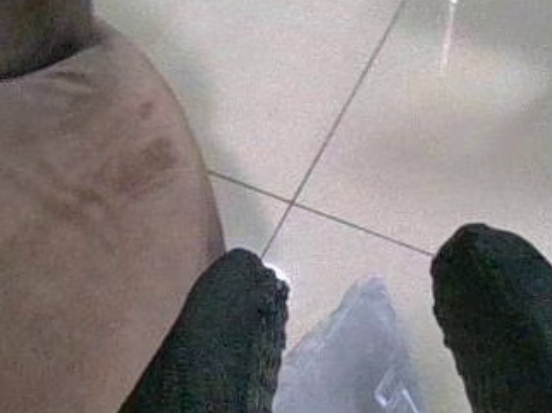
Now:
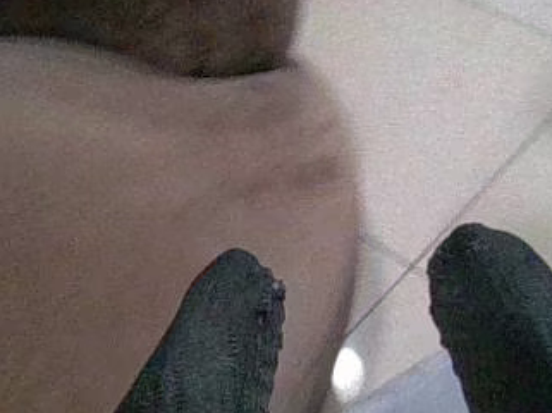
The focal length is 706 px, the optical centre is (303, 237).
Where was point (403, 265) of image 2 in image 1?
[284, 202]
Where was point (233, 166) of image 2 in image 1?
[50, 182]
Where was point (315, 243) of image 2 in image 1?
[160, 246]
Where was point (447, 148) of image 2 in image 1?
[302, 68]
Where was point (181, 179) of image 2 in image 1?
out of view
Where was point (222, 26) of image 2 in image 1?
out of view
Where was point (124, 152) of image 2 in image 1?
out of view
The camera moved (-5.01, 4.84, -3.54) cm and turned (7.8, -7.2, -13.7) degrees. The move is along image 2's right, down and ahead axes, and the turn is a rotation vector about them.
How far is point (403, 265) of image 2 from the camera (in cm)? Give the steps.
Match in image 1: (284, 202)
Lens distortion: small
With the camera's turn undone = (284, 202) rotated by (-7.8, 7.2, 13.7) degrees = (370, 305)
Disparity in y = 305 - 265 = 40 px
Pixels from centre = 305 - 237 = 68 px
Depth = (focal length * move down - pixels from centre * move ahead) / disparity = (706 * 4.84 - 68 * (-3.54)) / 40 = (3417.04 - (-240.72)) / 40 = 3657.76 / 40 = 91.4 cm
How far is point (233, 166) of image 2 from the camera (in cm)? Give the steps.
Match in image 1: (50, 182)
Lens distortion: small
With the camera's turn undone = (50, 182) rotated by (-7.8, 7.2, 13.7) degrees = (155, 232)
Disparity in x = 155 - 233 = -78 px
Pixels from centre = 155 - 303 = -148 px
Depth = (focal length * move right - pixels from centre * move ahead) / disparity = (706 * (-5.01) - (-148) * (-3.54)) / (-78) = (-3537.06 - 523.92) / (-78) = -4060.98 / (-78) = 52.1 cm
